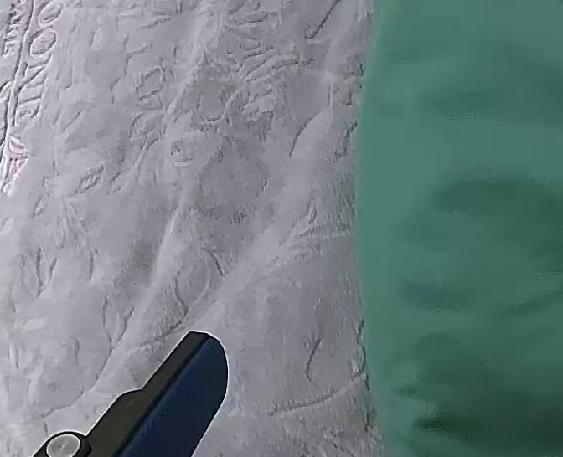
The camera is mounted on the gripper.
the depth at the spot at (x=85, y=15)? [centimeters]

36.4 centimeters, roughly.

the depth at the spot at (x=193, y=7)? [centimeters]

32.7 centimeters, roughly.

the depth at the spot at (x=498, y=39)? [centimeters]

20.5 centimeters, roughly.

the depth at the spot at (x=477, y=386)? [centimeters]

18.3 centimeters, roughly.

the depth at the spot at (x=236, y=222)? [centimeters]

28.1 centimeters, roughly.

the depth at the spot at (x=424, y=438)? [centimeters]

18.4 centimeters, roughly.

